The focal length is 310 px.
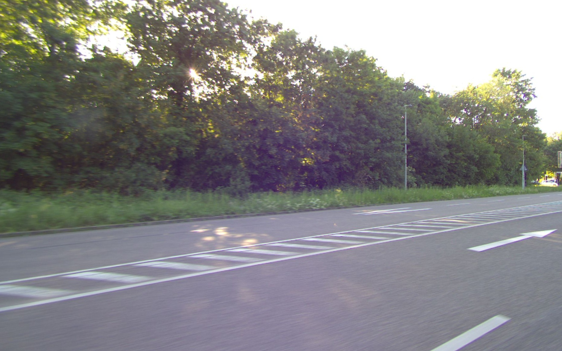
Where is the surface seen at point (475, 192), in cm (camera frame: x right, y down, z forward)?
(1874, 160, 2974)

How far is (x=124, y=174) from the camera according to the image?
17134 mm

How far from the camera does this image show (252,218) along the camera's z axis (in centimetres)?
1203

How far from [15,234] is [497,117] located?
53897mm

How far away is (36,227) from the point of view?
32.8 feet

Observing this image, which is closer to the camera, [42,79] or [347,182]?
[42,79]

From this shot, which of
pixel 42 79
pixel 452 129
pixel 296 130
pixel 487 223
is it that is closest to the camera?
pixel 487 223

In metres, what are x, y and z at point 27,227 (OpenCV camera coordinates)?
(-7.72, 1.51, 9.91)

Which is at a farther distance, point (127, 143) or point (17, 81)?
point (127, 143)

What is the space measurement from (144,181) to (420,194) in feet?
63.3

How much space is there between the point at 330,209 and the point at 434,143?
26.4 meters

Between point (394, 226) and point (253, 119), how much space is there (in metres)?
17.4

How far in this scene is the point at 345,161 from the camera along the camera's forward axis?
26.2 meters

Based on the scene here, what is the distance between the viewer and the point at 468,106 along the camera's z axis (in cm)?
4717

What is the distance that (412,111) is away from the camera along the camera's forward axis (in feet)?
123

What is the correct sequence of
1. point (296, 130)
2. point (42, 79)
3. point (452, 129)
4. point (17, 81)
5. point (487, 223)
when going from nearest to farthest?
1. point (487, 223)
2. point (17, 81)
3. point (42, 79)
4. point (296, 130)
5. point (452, 129)

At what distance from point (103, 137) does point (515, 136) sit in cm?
6067

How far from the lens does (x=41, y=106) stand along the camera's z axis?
51.7ft

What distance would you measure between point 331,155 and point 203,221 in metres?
16.6

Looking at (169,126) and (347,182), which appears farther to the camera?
(347,182)

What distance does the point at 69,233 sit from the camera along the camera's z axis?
9.19m

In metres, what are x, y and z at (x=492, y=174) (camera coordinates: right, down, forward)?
(30.10, -0.19, 43.77)

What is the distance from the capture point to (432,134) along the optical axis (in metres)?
36.8
